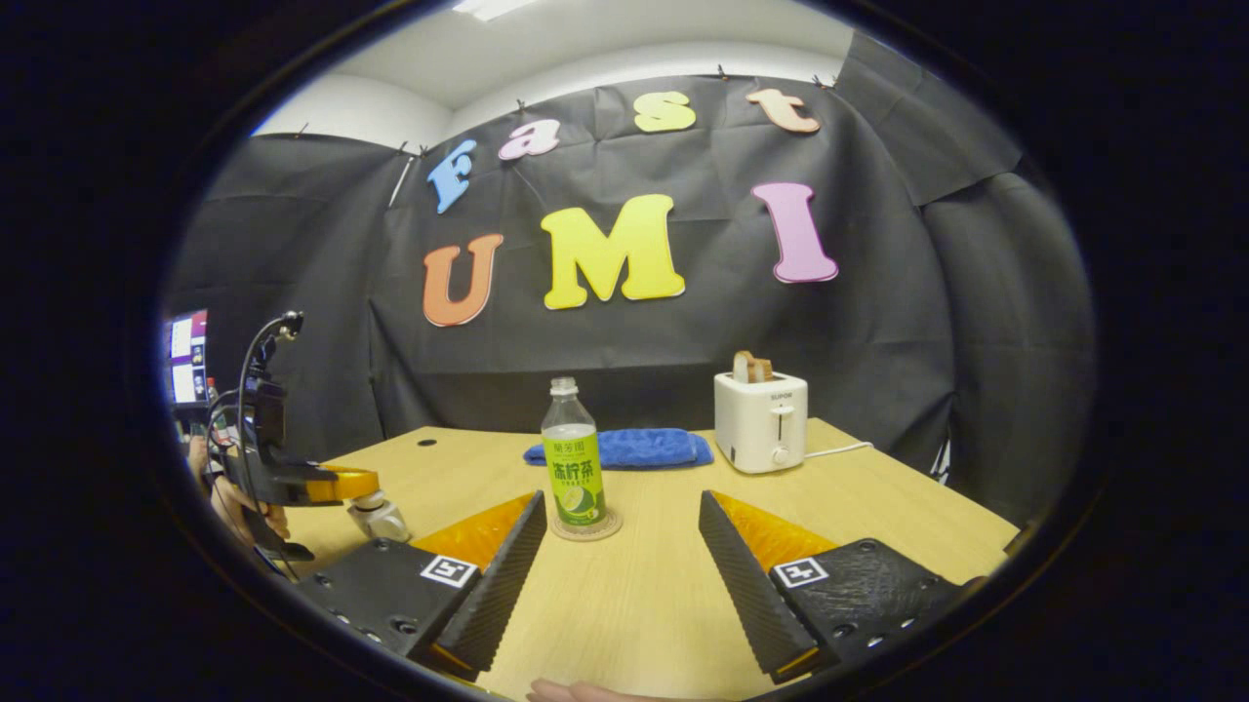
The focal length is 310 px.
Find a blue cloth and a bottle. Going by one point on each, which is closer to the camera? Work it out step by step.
Blue cloth: pixel (635, 449), depth: about 53.1 cm
Bottle: pixel (570, 432), depth: about 29.6 cm
Comparison: 29.6 < 53.1
Answer: bottle
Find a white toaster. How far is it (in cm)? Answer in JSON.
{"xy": [761, 408], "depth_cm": 40.5}
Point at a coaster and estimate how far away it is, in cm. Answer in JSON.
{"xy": [609, 525], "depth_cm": 31.9}
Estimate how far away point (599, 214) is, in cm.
72.1
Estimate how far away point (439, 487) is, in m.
0.420
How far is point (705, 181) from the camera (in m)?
0.650
